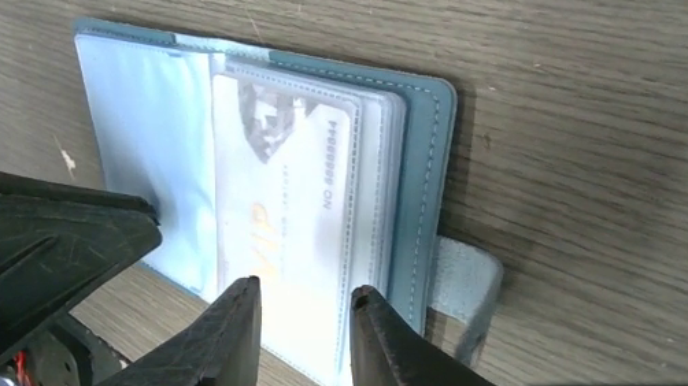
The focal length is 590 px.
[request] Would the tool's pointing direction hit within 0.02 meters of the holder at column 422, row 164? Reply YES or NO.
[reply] NO
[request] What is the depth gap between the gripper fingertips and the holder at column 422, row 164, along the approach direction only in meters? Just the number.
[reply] 0.025
